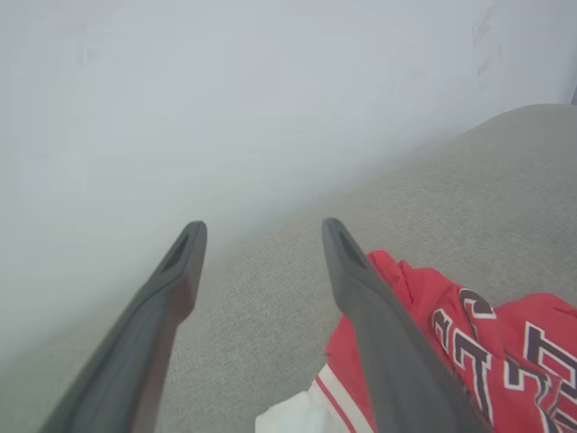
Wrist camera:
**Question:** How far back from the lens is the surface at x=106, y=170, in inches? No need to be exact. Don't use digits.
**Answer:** seventeen inches

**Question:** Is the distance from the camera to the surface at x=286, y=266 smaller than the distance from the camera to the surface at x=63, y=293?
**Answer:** yes

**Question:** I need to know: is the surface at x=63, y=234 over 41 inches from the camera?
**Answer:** no

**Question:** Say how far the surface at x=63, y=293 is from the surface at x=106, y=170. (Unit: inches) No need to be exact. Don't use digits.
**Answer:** ten inches

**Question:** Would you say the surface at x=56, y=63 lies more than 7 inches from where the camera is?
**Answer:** yes

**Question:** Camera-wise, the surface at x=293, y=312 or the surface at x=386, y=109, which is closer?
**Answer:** the surface at x=293, y=312

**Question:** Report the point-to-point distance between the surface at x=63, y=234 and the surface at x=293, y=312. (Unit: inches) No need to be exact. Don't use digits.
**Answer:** sixteen inches

